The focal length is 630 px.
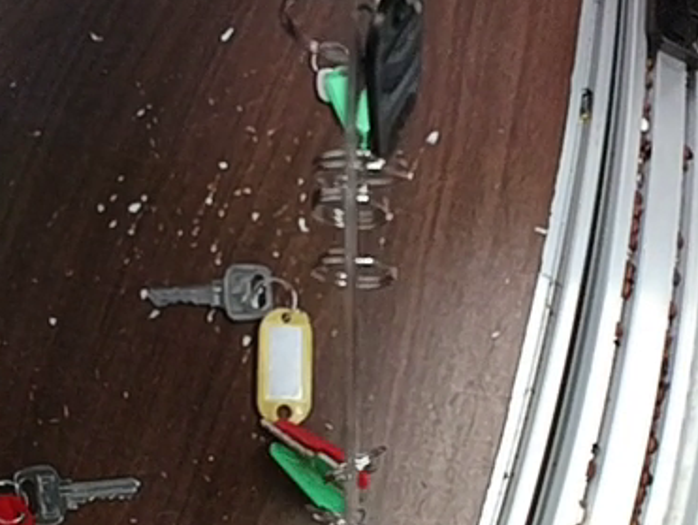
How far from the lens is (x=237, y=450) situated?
243mm

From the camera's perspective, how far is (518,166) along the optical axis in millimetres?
305

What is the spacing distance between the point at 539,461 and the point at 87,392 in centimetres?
19.5

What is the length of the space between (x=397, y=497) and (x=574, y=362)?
103 mm

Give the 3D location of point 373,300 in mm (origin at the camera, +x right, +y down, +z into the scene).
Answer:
(10, 16, 271)

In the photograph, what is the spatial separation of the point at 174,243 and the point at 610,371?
0.683ft

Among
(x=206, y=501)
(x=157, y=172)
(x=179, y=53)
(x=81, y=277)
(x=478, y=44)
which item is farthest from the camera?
(x=478, y=44)

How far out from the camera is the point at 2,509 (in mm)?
216

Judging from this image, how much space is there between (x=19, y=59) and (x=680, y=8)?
396 mm

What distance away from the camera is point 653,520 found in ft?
0.838

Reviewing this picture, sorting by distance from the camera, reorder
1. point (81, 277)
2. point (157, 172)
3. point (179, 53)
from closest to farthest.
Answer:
point (81, 277)
point (157, 172)
point (179, 53)

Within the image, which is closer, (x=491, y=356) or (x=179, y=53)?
(x=491, y=356)

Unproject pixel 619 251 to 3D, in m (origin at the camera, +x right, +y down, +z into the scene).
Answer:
(0.136, -0.006, 0.299)

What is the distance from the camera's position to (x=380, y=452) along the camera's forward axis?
0.251 m

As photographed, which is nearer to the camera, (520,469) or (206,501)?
(206,501)

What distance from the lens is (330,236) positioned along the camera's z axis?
0.911 ft

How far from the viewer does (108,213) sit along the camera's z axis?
0.874ft

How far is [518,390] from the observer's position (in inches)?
10.58

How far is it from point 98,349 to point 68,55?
0.501ft

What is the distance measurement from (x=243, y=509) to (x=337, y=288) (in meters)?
0.100

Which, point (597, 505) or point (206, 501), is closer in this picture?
point (206, 501)

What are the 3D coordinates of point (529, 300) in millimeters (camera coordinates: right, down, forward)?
(83, 17, 283)

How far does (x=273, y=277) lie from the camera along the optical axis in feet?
0.877
